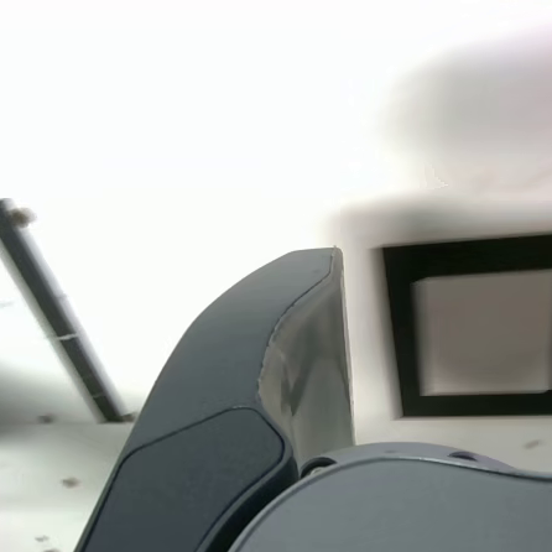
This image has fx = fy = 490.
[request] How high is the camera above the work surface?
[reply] 19.1cm.
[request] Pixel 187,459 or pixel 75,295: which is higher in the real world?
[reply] Pixel 187,459.
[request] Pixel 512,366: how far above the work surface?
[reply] 0.0cm.
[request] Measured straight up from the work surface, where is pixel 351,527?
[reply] 15.9cm.
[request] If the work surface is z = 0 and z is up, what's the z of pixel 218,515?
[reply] 15.7cm.
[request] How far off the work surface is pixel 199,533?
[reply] 16.0cm.
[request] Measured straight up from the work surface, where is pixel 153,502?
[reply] 15.6cm.
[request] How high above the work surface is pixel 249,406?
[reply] 14.0cm.
